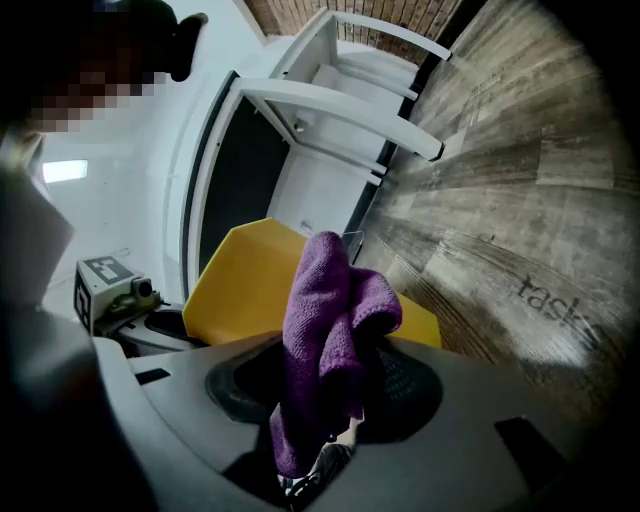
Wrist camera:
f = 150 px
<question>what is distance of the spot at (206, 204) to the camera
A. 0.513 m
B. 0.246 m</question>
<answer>A. 0.513 m</answer>
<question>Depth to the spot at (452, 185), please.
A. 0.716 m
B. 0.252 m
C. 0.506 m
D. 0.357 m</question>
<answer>B. 0.252 m</answer>
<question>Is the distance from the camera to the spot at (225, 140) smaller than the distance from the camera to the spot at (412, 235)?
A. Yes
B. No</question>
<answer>B. No</answer>
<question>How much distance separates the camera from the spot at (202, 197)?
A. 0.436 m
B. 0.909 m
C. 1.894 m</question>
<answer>A. 0.436 m</answer>
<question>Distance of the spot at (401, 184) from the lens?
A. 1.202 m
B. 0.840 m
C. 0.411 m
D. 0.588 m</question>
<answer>D. 0.588 m</answer>
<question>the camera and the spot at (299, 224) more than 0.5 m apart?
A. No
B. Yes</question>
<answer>B. Yes</answer>
